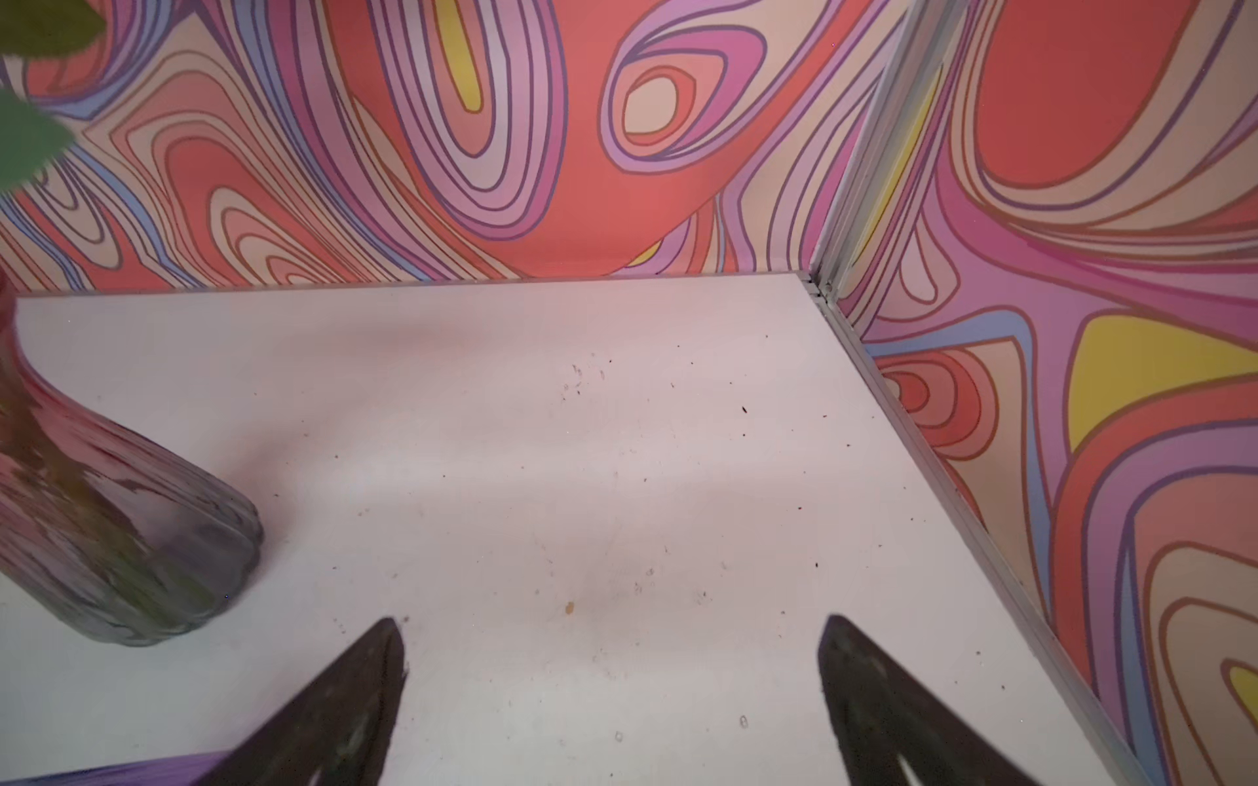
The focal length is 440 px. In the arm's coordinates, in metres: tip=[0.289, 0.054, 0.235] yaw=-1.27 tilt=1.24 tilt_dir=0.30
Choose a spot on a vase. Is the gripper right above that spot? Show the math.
Vase: at (128, 536)
Where the gripper would land: (599, 774)
Offset right in the picture ≈ -0.265 m
Offset up in the picture ≈ 0.092 m
Picture right, in the arm's axes = (cos(yaw), sin(yaw)) = (cos(-1.27), sin(-1.27)) = (0.296, -0.955)
Picture up, in the arm's axes = (-sin(yaw), cos(yaw)) = (0.955, 0.296)
Move = offset right × picture right + offset up × picture up = -0.265 × (0.296, -0.955) + 0.092 × (0.955, 0.296) = (0.009, 0.280) m
Target = tip + move = (0.289, 0.054) + (0.009, 0.280) = (0.298, 0.334) m
Length of the move = √(0.009² + 0.280²) = 0.280 m
Lined up (within 0.02 m)? 0.280 ≥ 0.02, so no
